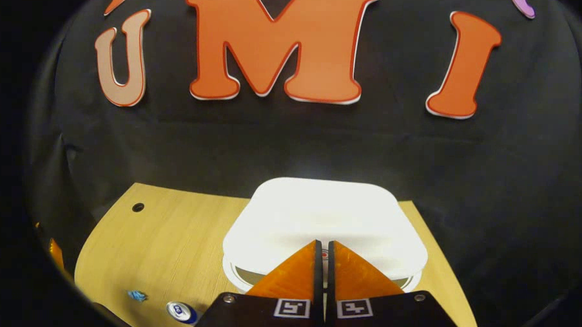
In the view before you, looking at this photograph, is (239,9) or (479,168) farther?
(479,168)

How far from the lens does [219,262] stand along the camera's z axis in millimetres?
418

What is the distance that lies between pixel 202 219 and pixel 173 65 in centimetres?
44.6

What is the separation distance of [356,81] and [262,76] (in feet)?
0.53

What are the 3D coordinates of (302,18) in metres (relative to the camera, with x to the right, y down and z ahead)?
(0.007, -0.250, 0.242)

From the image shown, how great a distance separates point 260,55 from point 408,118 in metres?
0.31

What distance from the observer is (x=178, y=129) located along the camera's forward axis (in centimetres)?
42.8

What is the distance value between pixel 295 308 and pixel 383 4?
40.5 centimetres

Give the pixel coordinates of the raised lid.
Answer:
(324, 215)

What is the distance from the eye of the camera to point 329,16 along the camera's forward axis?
0.23 m

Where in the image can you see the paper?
[135, 295]

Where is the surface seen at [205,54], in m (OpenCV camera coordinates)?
(-0.159, -0.212, 0.294)

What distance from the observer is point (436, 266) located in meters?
0.37

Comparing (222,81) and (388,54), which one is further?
(222,81)

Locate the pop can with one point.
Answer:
(182, 311)

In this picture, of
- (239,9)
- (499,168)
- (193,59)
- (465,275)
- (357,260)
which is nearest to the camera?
(357,260)

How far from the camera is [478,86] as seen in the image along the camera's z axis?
27.0cm

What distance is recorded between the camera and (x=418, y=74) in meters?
0.29

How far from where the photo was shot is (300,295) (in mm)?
79

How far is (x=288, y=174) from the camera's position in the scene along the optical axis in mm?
493
